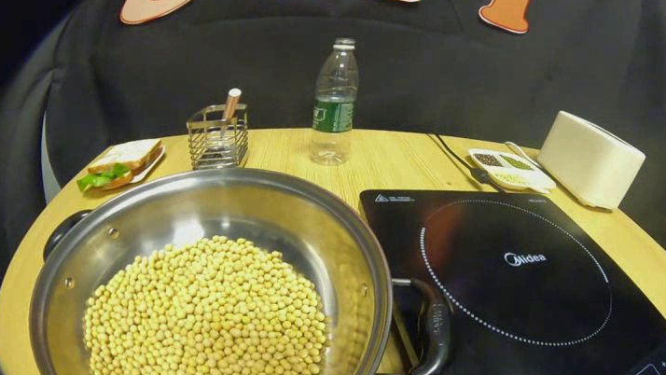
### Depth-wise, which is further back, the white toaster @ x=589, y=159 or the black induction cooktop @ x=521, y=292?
The white toaster

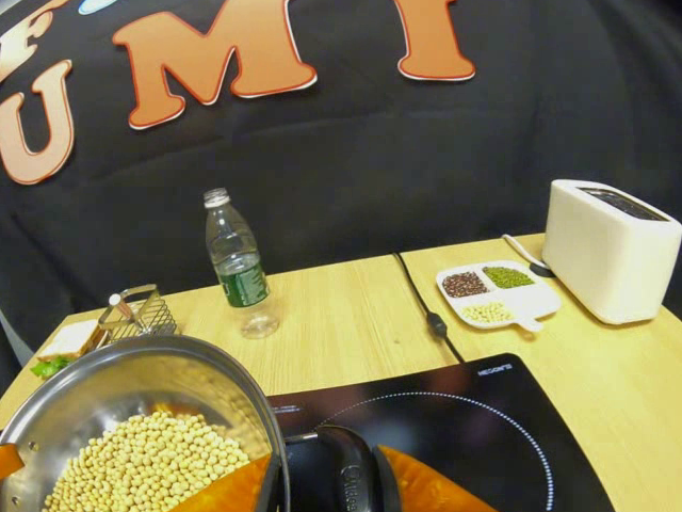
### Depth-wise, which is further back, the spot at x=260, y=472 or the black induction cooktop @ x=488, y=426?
The black induction cooktop @ x=488, y=426

